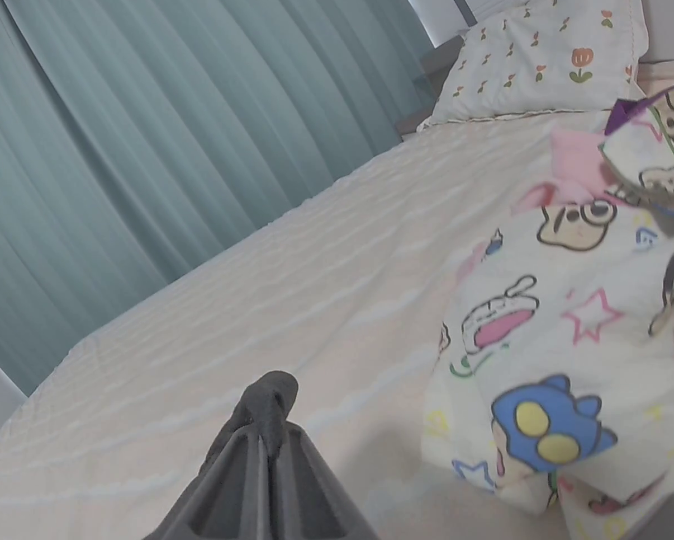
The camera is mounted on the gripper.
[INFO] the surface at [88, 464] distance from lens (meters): 0.223
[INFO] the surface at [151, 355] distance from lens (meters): 0.435
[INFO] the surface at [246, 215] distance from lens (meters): 1.218
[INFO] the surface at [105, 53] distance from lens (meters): 0.806
